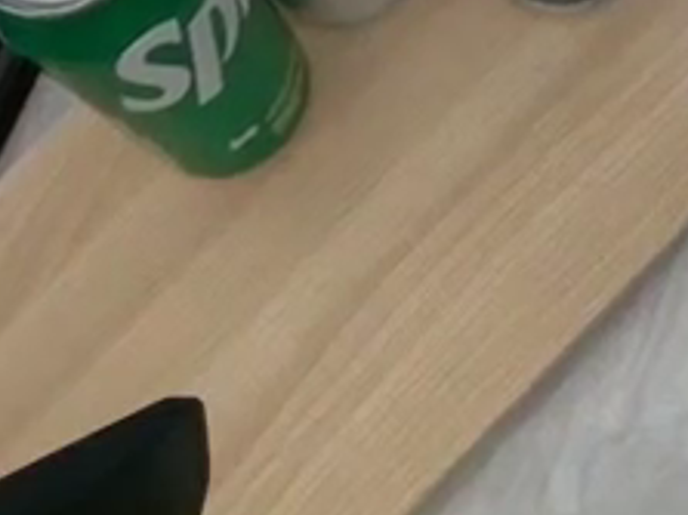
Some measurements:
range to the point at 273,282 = 34.9 centimetres
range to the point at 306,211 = 35.1 centimetres
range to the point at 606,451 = 35.3 centimetres
